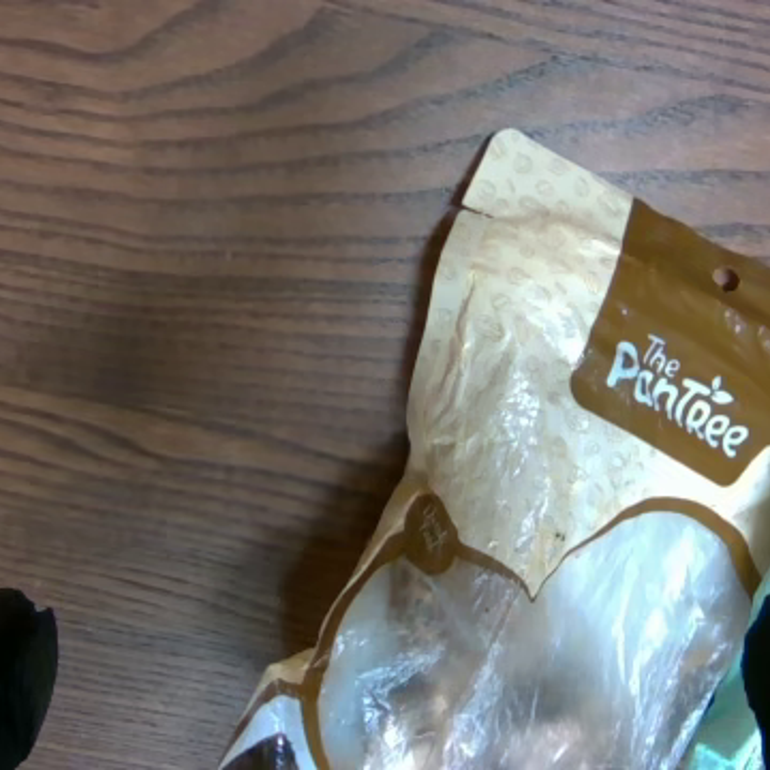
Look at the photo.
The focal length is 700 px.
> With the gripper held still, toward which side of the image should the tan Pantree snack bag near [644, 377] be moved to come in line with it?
Left
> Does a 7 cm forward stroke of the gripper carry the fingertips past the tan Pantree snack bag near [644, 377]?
No
